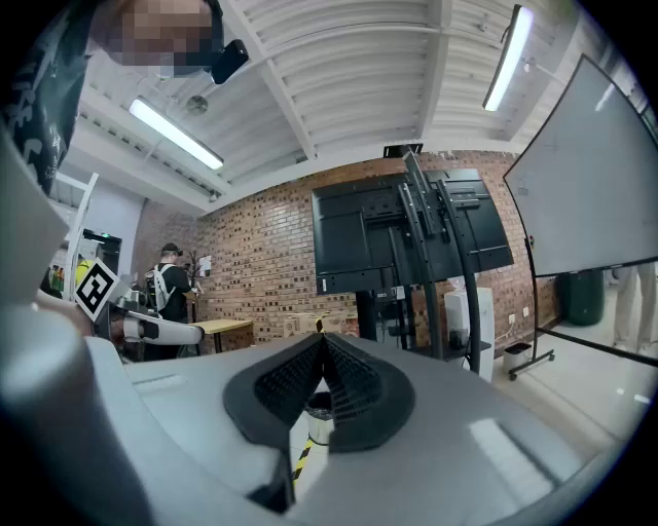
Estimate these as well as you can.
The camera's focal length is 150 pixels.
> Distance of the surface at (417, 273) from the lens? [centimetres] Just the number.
68.1
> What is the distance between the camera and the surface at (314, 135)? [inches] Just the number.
63.5
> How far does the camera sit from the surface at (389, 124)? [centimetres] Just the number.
150.6
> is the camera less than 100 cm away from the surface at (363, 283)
Yes.
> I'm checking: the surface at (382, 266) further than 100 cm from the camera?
No.
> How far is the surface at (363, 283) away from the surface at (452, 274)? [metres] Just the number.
0.447
